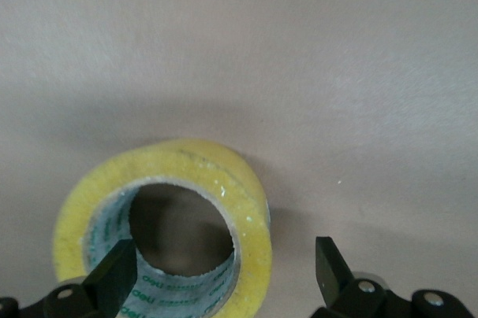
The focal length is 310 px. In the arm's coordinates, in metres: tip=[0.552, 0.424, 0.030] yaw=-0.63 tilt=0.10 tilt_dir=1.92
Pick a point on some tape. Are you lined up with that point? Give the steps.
Tape: at (229, 292)
Where the gripper would land: (232, 226)
Offset right in the image ≈ 0.004 m
Offset up in the image ≈ -0.016 m
Image right, in the arm's axes = (cos(yaw), sin(yaw)) = (cos(-0.63), sin(-0.63)) = (0.808, -0.589)
Image up, in the arm's axes = (-sin(yaw), cos(yaw)) = (0.589, 0.808)
Move = offset right · image right + offset up · image up = 0.004 · (0.808, -0.589) + (-0.016) · (0.589, 0.808) = (-0.006, -0.015) m
New position = tip + move = (0.552, 0.424) + (-0.006, -0.015) = (0.546, 0.409) m
Distance to move = √((-0.006)² + (-0.015)²) = 0.016 m
Lined up (within 0.02 m)? 0.016 < 0.02, so yes
